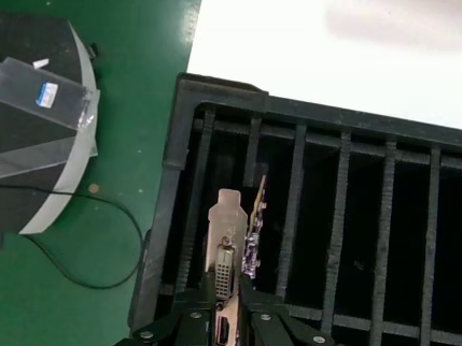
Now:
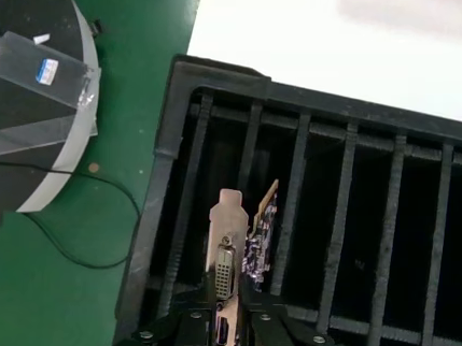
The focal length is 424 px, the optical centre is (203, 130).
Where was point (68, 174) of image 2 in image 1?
[69, 195]
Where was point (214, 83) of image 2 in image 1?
[216, 98]
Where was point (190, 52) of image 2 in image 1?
[190, 70]
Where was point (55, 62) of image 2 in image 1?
[55, 86]
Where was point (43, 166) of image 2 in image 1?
[45, 187]
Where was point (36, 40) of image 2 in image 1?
[35, 65]
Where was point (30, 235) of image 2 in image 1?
[32, 258]
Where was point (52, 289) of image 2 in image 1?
[54, 311]
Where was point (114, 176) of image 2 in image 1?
[114, 196]
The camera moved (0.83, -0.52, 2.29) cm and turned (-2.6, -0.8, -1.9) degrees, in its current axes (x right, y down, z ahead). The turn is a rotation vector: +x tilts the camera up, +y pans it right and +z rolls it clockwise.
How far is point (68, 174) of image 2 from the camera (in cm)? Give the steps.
Match in image 1: (69, 195)
Lens distortion: small
Without the rotation = (69, 195) rotated by (2.6, 0.8, 1.9) degrees = (74, 171)
Parallax in x = 74 - 68 = 6 px, too small to triangulate
Depth by eye: about 96.9 cm
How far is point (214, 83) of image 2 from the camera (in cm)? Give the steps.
Match in image 1: (216, 98)
Lens distortion: small
Without the rotation = (216, 98) rotated by (2.6, 0.8, 1.9) degrees = (223, 79)
Parallax in x = 223 - 214 = 9 px, too small to triangulate
Depth by eye: about 31.2 cm
